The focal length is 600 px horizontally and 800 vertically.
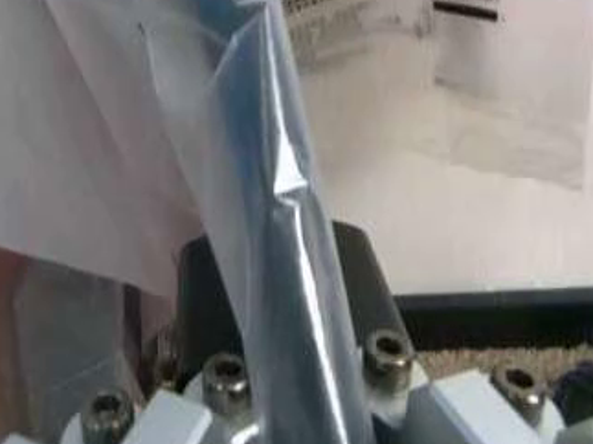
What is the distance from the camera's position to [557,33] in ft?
1.00

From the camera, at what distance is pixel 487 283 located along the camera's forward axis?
0.50 meters

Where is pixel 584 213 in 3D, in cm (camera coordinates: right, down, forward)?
(19.4, -0.5, 44.6)

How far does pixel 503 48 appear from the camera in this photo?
32.7 cm

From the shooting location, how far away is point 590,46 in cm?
30.1

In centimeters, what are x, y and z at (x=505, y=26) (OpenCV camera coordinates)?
(10.3, -7.4, 31.9)

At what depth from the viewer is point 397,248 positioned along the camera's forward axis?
49.0 cm

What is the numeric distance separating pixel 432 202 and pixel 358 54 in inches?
4.50

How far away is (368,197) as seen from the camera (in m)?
0.47

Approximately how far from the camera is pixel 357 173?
456 millimetres

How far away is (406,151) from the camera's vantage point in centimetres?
43.5

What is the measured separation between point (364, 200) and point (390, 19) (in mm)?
126

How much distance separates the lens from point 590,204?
0.44 meters

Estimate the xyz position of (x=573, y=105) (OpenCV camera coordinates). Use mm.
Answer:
(136, -44, 324)
